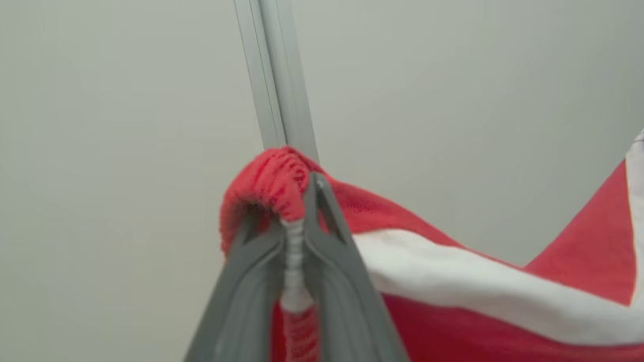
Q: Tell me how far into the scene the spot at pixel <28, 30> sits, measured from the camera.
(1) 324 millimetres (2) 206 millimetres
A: (1)
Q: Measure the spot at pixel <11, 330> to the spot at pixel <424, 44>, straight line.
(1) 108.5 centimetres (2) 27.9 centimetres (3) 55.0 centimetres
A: (3)
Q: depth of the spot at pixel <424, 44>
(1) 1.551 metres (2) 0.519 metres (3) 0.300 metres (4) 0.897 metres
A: (2)
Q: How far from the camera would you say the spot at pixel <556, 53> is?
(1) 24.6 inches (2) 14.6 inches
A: (1)
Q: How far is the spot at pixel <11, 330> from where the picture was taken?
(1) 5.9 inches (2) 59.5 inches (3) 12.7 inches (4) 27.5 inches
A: (3)
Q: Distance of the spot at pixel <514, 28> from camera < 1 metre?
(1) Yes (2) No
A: (1)
